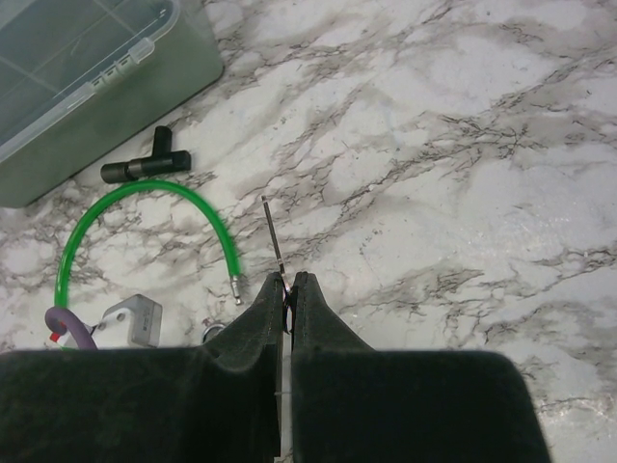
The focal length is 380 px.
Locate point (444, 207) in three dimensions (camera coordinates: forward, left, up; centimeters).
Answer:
(35.1, -12.4, 2.4)

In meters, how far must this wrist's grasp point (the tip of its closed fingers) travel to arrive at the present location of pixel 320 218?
0.248

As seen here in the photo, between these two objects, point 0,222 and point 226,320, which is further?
point 0,222

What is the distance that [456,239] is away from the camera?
0.342 metres

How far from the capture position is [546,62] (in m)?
0.340

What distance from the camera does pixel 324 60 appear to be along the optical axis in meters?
0.425

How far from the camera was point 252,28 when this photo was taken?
18.60 inches

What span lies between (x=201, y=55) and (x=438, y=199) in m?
0.306

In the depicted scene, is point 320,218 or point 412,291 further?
point 320,218

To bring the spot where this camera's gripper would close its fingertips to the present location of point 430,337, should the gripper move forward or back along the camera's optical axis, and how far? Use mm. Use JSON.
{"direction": "forward", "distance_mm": 188}

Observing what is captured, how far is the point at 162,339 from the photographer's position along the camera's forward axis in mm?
442

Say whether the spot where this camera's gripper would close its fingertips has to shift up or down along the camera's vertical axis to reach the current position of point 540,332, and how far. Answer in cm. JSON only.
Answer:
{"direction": "down", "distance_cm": 6.1}

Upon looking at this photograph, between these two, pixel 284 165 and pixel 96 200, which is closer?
pixel 284 165

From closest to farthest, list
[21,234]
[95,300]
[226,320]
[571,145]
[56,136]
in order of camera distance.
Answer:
[571,145] < [226,320] < [56,136] < [95,300] < [21,234]

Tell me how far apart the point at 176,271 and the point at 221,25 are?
324 millimetres

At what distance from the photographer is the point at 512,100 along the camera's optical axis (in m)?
0.345

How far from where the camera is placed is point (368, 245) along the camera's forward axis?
0.371 m

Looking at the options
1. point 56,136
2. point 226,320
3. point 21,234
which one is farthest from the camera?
point 21,234

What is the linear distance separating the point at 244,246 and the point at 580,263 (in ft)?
1.041

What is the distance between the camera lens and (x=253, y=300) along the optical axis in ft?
1.334

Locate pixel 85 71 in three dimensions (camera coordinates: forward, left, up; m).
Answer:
(0.383, 0.232, 0.167)

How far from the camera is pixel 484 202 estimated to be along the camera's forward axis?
1.113ft

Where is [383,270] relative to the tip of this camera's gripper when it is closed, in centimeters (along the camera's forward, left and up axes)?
(21.3, -7.4, -1.5)

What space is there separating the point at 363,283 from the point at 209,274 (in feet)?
0.591

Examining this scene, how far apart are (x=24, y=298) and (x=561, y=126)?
0.699 metres

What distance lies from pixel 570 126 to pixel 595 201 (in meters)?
0.068

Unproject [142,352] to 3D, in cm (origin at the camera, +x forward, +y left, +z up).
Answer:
(3.3, 1.5, -1.0)
